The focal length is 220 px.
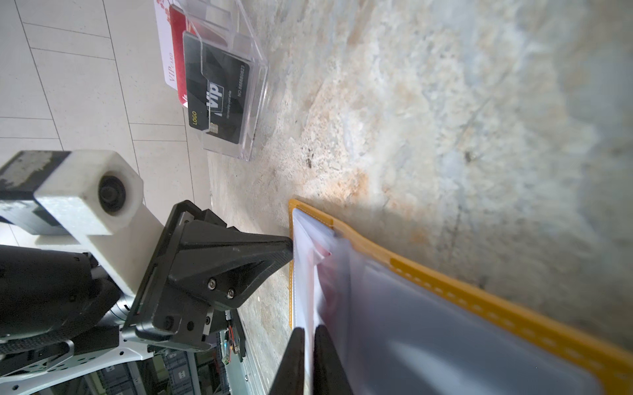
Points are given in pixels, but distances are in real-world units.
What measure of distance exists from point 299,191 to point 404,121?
0.287 feet

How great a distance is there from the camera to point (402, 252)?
0.086m

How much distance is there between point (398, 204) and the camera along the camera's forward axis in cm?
8.5

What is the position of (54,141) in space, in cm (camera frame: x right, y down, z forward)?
(-56.2, -15.3, 49.8)

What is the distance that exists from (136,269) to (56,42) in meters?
0.609

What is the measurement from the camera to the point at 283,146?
6.64 inches

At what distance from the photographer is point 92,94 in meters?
0.499

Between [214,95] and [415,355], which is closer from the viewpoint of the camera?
[415,355]

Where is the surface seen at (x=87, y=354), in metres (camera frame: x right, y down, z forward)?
(-0.199, 0.120, 0.201)

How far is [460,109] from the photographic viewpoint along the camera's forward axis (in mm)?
63

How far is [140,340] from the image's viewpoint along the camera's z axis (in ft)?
0.447

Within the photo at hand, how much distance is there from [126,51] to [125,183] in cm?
58.4

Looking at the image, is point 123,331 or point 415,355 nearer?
point 415,355

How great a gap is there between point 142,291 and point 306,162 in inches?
5.17

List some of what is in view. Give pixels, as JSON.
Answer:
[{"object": "clear plastic box", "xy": [240, 102]}]

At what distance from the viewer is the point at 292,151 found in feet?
0.516

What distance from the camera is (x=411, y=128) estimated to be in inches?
3.00

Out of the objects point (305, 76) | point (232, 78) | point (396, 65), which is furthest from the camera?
point (232, 78)
